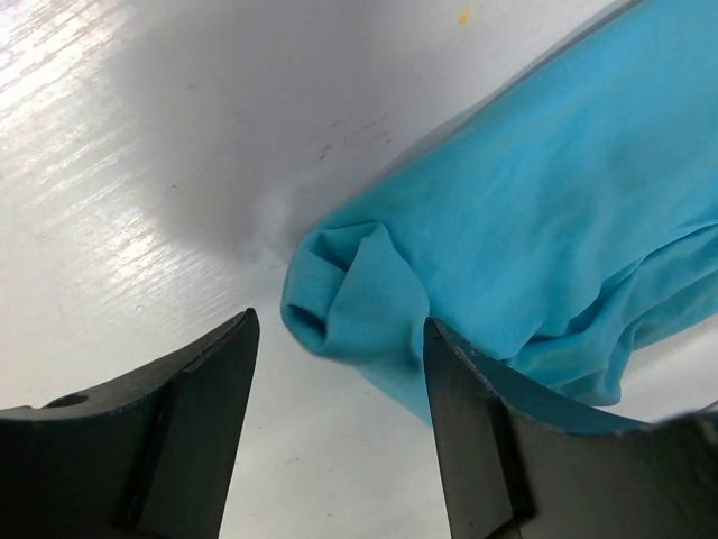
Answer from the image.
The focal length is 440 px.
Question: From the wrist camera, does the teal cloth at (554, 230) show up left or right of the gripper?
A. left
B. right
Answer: B.

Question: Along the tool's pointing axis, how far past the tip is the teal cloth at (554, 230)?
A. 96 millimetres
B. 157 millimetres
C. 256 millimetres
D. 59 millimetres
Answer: D.

